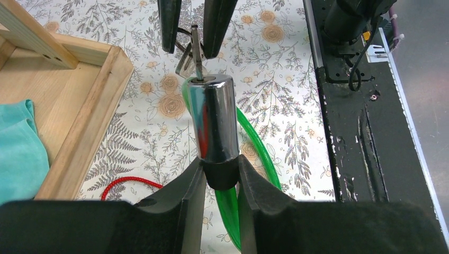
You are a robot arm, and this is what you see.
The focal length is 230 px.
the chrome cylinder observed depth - 4 inches.
